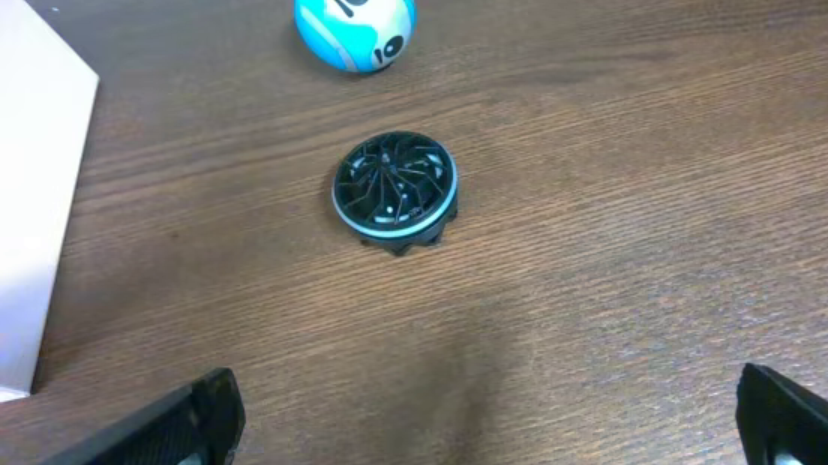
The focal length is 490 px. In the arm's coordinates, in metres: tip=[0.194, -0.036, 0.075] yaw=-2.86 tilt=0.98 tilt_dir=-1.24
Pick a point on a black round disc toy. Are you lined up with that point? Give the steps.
Black round disc toy: pixel (395, 182)
Where the gripper would land if lowered vertically: (495, 447)
Gap right in the image ≈ -0.038 m
Gap up in the image ≈ 0.098 m
Image right, in the arm's axes = (cos(yaw), sin(yaw)) = (cos(-2.86), sin(-2.86)) = (-0.961, -0.278)
Image up, in the arm's axes = (-sin(yaw), cos(yaw)) = (0.278, -0.961)
Move = gap right × image right + gap up × image up = -0.038 × (-0.961, -0.278) + 0.098 × (0.278, -0.961) = (0.064, -0.084) m
Goal = tip + move = (0.194, -0.036) + (0.064, -0.084) = (0.258, -0.120) m
Length of the move = √(0.064² + (-0.084)²) = 0.106 m
Lined up (within 0.02 m)? 0.106 ≥ 0.02, so no
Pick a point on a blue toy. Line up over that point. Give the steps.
Blue toy: pixel (354, 11)
Where the gripper would land if lowered vertically: (495, 447)
Gap right in the image ≈ -0.059 m
Gap up in the image ≈ 0.180 m
Image right, in the arm's axes = (cos(yaw), sin(yaw)) = (cos(-2.86), sin(-2.86)) = (-0.961, -0.278)
Image up, in the arm's axes = (-sin(yaw), cos(yaw)) = (0.278, -0.961)
Move = gap right × image right + gap up × image up = -0.059 × (-0.961, -0.278) + 0.180 × (0.278, -0.961) = (0.107, -0.157) m
Goal = tip + move = (0.194, -0.036) + (0.107, -0.157) = (0.301, -0.193) m
Length of the move = √(0.107² + (-0.157)²) = 0.190 m
Lined up before the move (within 0.02 m)? 0.190 ≥ 0.02, so no
